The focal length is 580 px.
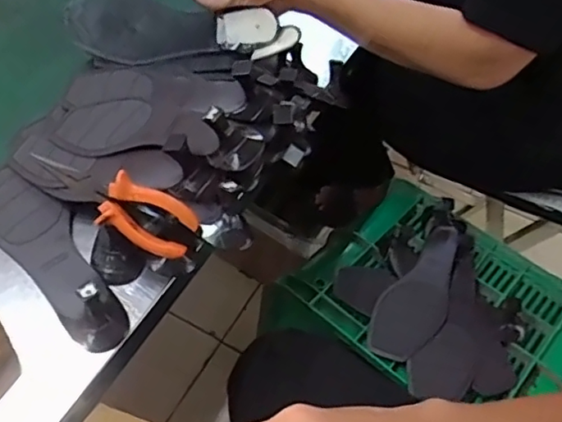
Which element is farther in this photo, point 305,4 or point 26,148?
point 305,4

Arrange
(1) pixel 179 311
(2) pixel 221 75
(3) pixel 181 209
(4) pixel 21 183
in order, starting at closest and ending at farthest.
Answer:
(3) pixel 181 209
(4) pixel 21 183
(2) pixel 221 75
(1) pixel 179 311

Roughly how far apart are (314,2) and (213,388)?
0.956m

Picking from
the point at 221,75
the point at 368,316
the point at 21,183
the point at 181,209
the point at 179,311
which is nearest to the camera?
the point at 181,209

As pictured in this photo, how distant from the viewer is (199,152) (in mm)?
532

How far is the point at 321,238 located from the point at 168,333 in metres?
0.419

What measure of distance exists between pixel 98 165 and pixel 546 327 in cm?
63.6

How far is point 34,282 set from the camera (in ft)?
1.714

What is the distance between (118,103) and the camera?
615 millimetres

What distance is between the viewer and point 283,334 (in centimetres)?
69.7

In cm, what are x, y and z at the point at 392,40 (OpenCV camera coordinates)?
(13.2, -20.1, 68.7)

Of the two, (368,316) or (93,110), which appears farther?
(368,316)

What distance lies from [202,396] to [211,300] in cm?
23.1

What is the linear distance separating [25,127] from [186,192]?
0.799 ft

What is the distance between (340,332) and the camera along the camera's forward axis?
0.765m

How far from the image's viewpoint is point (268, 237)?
1.300 meters

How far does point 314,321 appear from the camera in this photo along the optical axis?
776mm

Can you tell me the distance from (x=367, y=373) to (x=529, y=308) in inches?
11.89

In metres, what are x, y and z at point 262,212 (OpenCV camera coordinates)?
(-0.040, 0.003, 1.281)

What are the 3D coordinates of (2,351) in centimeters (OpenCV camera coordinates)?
(-22.5, 11.4, 45.7)

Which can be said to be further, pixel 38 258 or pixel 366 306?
pixel 366 306

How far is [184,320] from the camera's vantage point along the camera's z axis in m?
1.398

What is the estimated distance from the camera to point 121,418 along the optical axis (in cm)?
42.5
